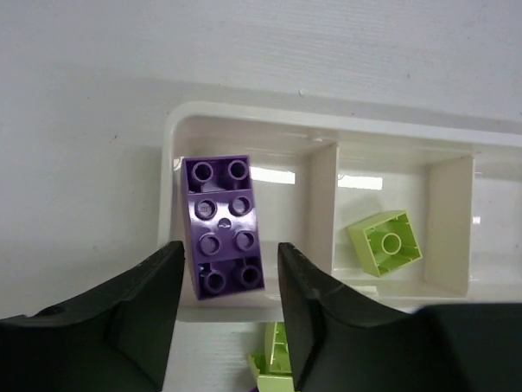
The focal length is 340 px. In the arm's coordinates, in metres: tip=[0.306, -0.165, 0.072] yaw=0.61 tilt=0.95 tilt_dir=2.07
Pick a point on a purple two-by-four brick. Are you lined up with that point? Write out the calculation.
Purple two-by-four brick: at (222, 223)
Going straight down, the gripper lands at: (235, 249)
Gap right in the image ~ -0.007 m
Gap up in the image ~ 0.011 m
Image right, in the arm's axes = (cos(yaw), sin(yaw)) = (cos(0.61), sin(0.61)) = (0.820, 0.573)
Image up, in the arm's axes = (-sin(yaw), cos(yaw)) = (-0.573, 0.820)
Move = gap right * image right + gap up * image up = -0.007 * (0.820, 0.573) + 0.011 * (-0.573, 0.820) = (-0.012, 0.005) m
New position = tip + move = (0.306, -0.165) + (-0.012, 0.005) = (0.294, -0.160) m
Length of the move = sqrt((-0.012)**2 + 0.005**2) = 0.013 m
Lined up (within 0.02 m)? 0.013 < 0.02, so yes
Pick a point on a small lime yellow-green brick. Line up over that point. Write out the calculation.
Small lime yellow-green brick: at (385, 243)
Going straight down, the gripper lands at: (235, 249)
Gap right in the image ~ 0.098 m
Gap up in the image ~ -0.001 m
Image right, in the arm's axes = (cos(yaw), sin(yaw)) = (cos(0.61), sin(0.61)) = (0.820, 0.573)
Image up, in the arm's axes = (-sin(yaw), cos(yaw)) = (-0.573, 0.820)
Move = gap right * image right + gap up * image up = 0.098 * (0.820, 0.573) + (-0.001) * (-0.573, 0.820) = (0.081, 0.055) m
New position = tip + move = (0.306, -0.165) + (0.081, 0.055) = (0.387, -0.110) m
Length of the move = sqrt(0.081**2 + 0.055**2) = 0.098 m
Lined up already (within 0.02 m)? 0.098 >= 0.02, so no
